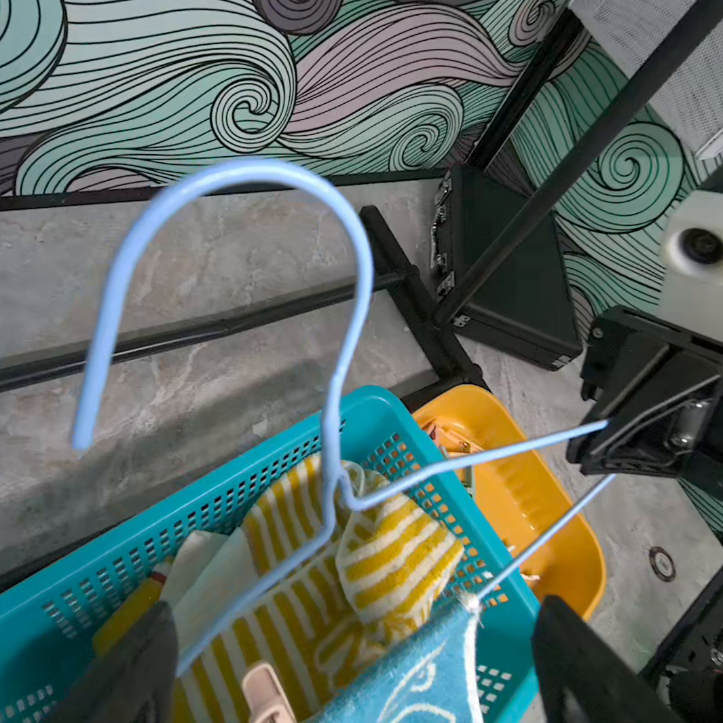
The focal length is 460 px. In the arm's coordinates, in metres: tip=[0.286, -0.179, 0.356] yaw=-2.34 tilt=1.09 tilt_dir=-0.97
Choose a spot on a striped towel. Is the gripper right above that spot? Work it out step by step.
Striped towel: pixel (354, 601)
Spot straight below the gripper: (220, 657)
Error right in the picture ≈ 0.075 m
Error up in the picture ≈ 0.028 m
Picture right, in the arm's axes = (cos(yaw), sin(yaw)) = (cos(-2.34), sin(-2.34)) = (-0.696, -0.718)
Picture up, in the arm's axes = (-sin(yaw), cos(yaw)) = (0.718, -0.696)
Move = error right * picture right + error up * picture up = 0.075 * (-0.696, -0.718) + 0.028 * (0.718, -0.696) = (-0.032, -0.073) m
Goal = tip + move = (0.286, -0.179) + (-0.032, -0.073) = (0.254, -0.252) m
Distance to move = sqrt((-0.032)^2 + (-0.073)^2) = 0.080 m
Lined up (within 0.02 m)? 0.080 >= 0.02, so no
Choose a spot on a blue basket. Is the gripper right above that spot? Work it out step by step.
Blue basket: pixel (19, 655)
Spot straight below the gripper: (220, 657)
Error right in the picture ≈ -0.119 m
Error up in the picture ≈ 0.001 m
Picture right, in the arm's axes = (cos(yaw), sin(yaw)) = (cos(-2.34), sin(-2.34)) = (-0.696, -0.718)
Picture up, in the arm's axes = (-sin(yaw), cos(yaw)) = (0.718, -0.696)
Move = error right * picture right + error up * picture up = -0.119 * (-0.696, -0.718) + 0.001 * (0.718, -0.696) = (0.084, 0.085) m
Goal = tip + move = (0.286, -0.179) + (0.084, 0.085) = (0.370, -0.094) m
Distance to move = sqrt(0.084^2 + 0.085^2) = 0.120 m
Lined up (within 0.02 m)? 0.120 >= 0.02, so no
